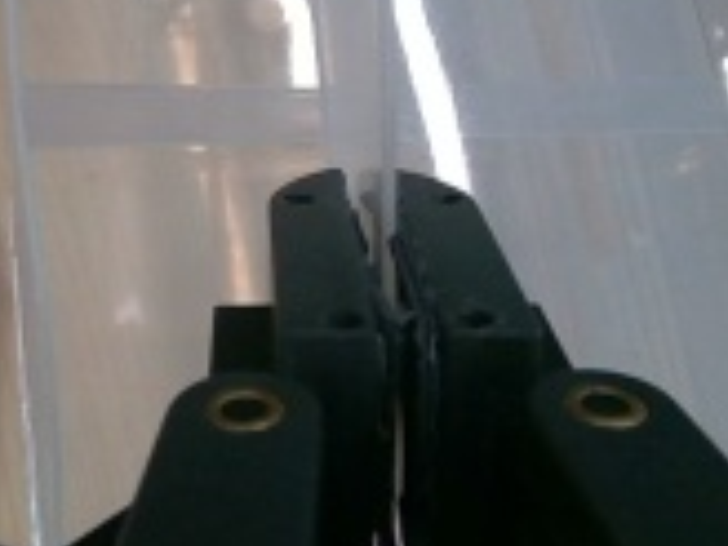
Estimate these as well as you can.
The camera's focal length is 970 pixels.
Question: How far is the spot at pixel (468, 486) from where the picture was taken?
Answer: ~8.0 centimeters

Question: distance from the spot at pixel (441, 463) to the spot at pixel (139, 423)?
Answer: ~21.1 centimeters

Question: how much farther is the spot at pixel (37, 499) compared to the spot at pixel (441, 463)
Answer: ~18.2 centimeters

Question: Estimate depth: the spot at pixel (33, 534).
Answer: ~26.0 centimeters

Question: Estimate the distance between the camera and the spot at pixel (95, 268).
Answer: ~28.0 centimeters

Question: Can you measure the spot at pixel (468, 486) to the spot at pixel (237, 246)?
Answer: ~21.8 centimeters

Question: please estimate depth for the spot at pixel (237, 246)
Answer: ~29.1 centimeters

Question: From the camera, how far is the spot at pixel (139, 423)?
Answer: ~27.7 centimeters

